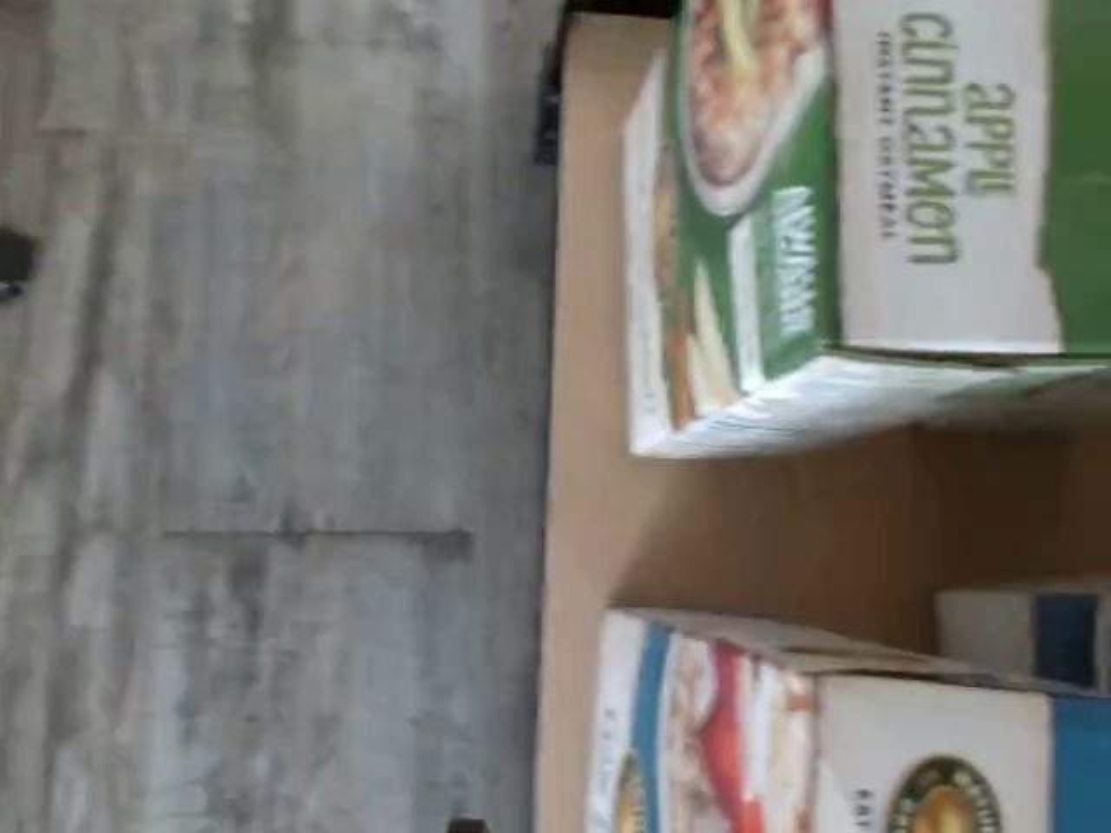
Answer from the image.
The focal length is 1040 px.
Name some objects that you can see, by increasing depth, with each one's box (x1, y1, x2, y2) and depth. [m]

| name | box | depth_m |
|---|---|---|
| green oatmeal box | [623, 0, 1111, 456] | 0.191 |
| white and blue food box | [585, 611, 1111, 833] | 0.238 |
| white and blue food box | [936, 578, 1111, 694] | 0.306 |

